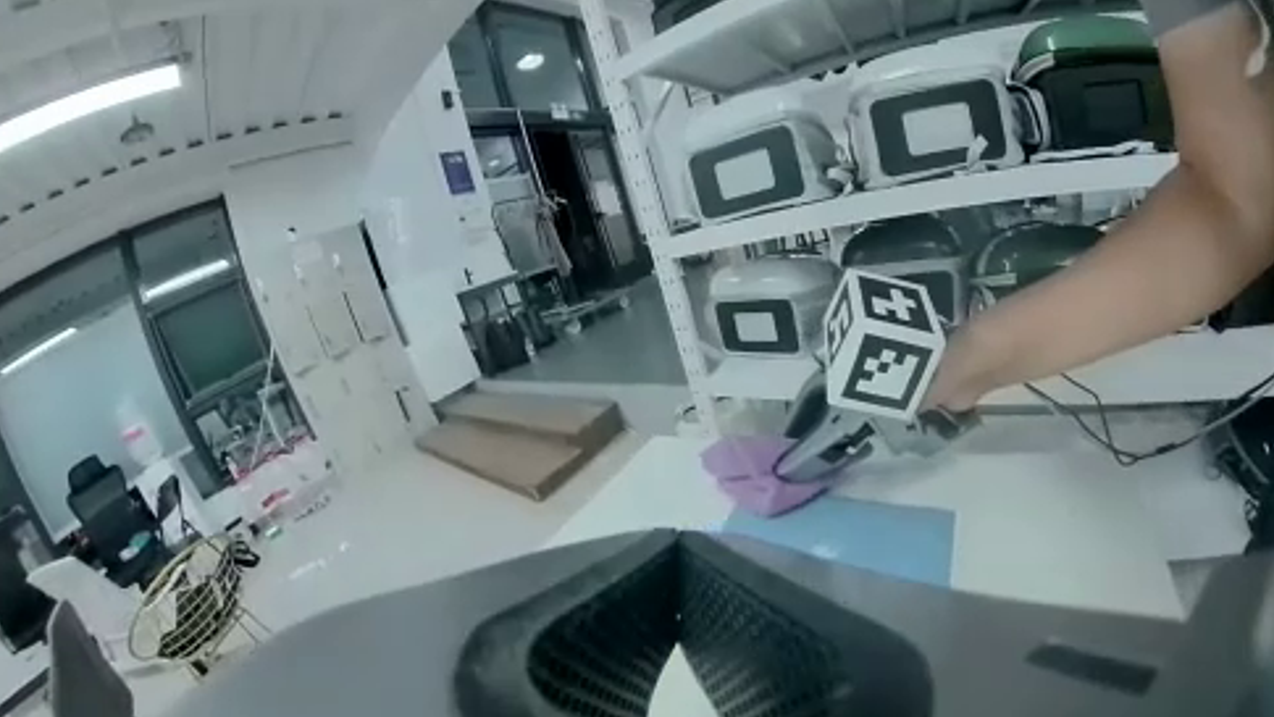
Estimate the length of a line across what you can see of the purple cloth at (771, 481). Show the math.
True size ~ 8.8 cm
Edges: (734, 439), (794, 508)
Size in the image = sqrt((794 - 734)**2 + (508 - 439)**2) = 91 px
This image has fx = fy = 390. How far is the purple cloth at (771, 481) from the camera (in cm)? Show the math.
Depth = focal length * true size / size in the image = 390 * 8.8 / 91 = 37.7 cm
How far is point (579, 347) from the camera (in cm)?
340.8
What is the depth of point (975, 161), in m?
0.547
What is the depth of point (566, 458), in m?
2.040
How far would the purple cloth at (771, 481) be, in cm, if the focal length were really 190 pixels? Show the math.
Depth = focal length * true size / size in the image = 190 * 8.8 / 91 = 18.4 cm
